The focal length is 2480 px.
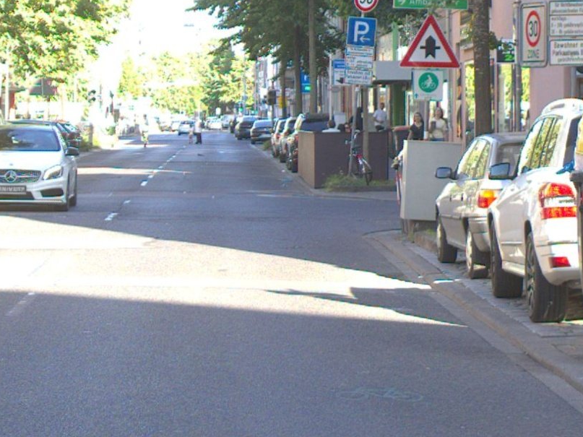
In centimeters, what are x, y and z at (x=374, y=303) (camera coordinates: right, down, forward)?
(72, 74, 2170)

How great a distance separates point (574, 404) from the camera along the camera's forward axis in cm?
1404

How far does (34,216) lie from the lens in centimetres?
3725

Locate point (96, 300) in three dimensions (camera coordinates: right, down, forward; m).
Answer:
(-1.65, 0.69, 20.98)

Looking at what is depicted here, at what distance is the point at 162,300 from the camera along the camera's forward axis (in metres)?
21.2

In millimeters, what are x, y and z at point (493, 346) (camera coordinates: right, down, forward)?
(1436, 900, 17660)

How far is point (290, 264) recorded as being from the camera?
27.0 metres

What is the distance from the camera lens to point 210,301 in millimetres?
21187

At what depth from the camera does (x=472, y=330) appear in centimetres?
1904

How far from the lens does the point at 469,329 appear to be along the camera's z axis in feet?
62.8

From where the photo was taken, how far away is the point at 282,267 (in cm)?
2633

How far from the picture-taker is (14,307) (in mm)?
20104
